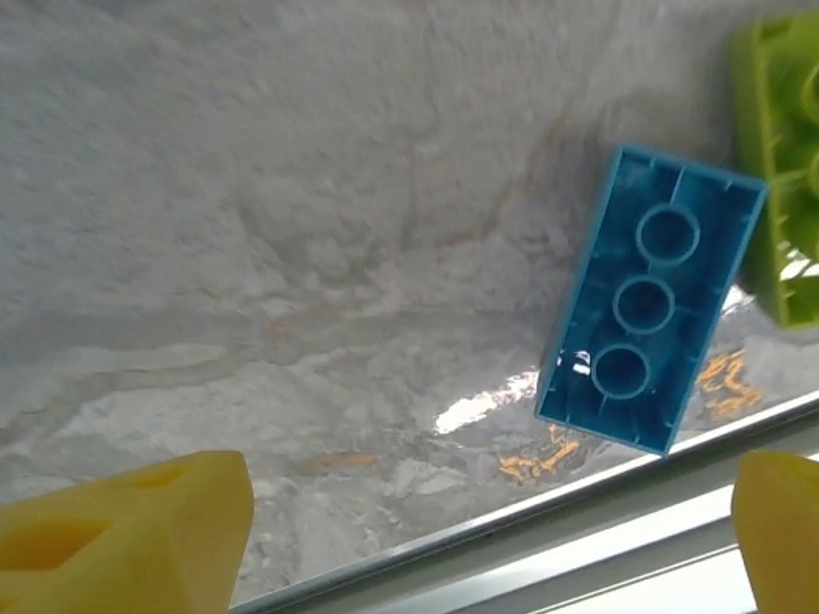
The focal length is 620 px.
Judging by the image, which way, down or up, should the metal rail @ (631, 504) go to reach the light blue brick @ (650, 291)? up
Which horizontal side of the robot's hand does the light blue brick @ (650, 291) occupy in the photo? right
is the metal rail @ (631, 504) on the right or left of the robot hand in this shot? right
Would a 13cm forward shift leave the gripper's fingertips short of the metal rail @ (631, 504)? no
